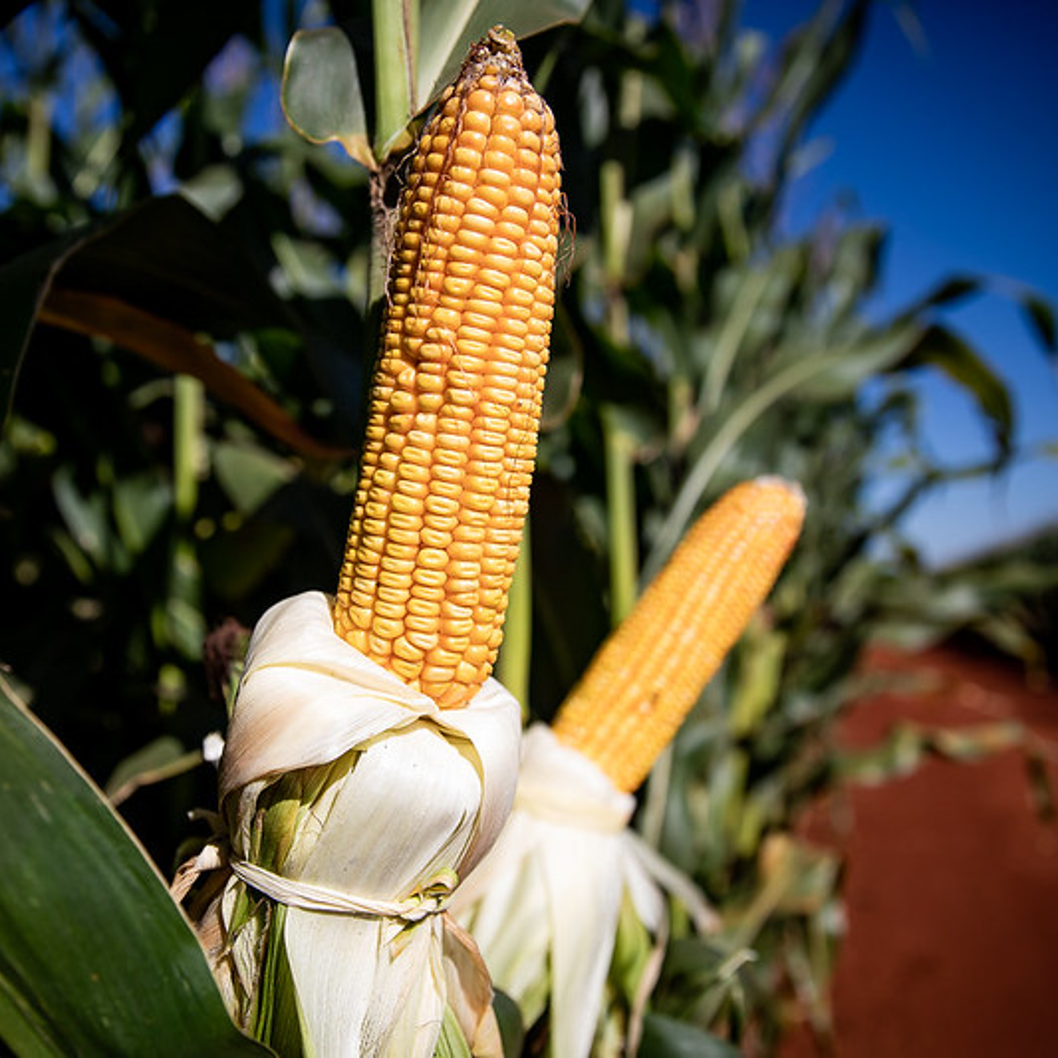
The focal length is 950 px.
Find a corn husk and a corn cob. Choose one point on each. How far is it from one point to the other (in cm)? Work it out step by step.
Corn husk: at (348, 850), depth ~ 23.0 cm
Corn cob: at (459, 386), depth ~ 23.4 cm
Difference in the image plane ~ 11.6 cm
Depth difference = 23.4 - 23.0 = 0.4 cm
Total distance = sqrt(difference in the image plane**2 + depth difference**2) = sqrt(11.6**2 + 0.4**2) = 11.6 cm
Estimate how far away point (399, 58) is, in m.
0.293
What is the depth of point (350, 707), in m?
0.228
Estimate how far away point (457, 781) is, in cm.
23.2
